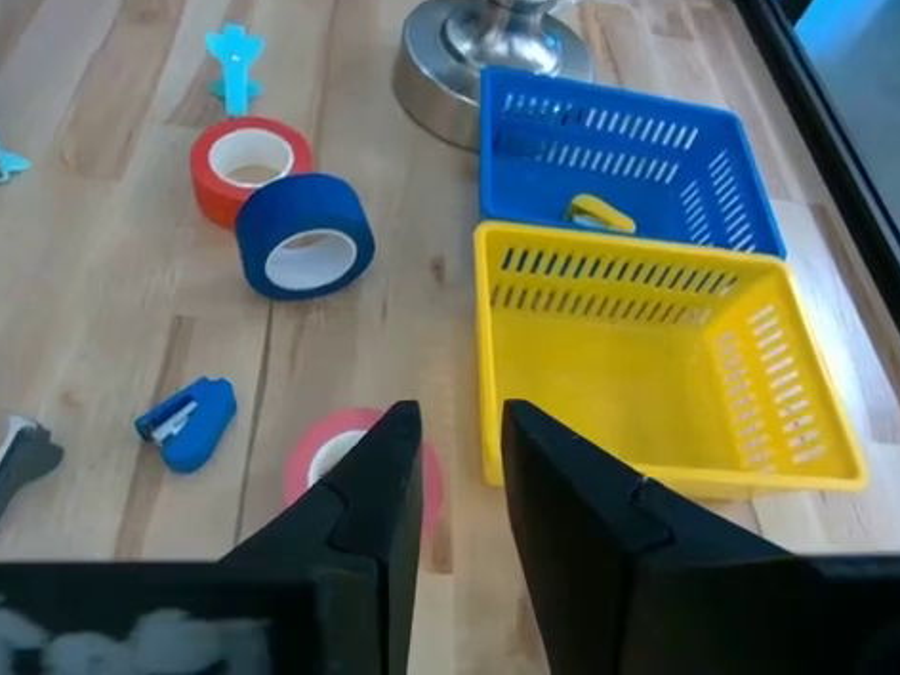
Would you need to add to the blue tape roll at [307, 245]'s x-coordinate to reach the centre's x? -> yes
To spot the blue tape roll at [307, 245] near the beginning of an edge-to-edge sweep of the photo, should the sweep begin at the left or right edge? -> left
